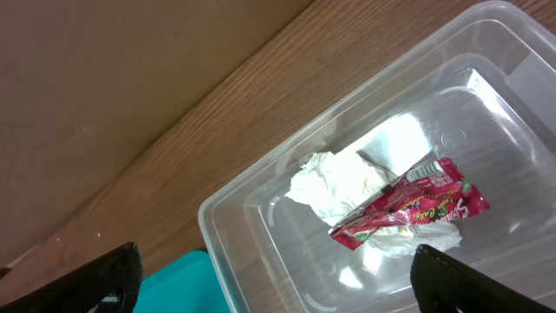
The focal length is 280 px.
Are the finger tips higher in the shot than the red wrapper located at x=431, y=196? no
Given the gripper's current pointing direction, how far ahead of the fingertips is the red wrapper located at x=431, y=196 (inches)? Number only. 5.5
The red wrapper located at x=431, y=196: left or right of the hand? right
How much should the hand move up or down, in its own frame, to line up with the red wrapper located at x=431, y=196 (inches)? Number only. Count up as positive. -2.5
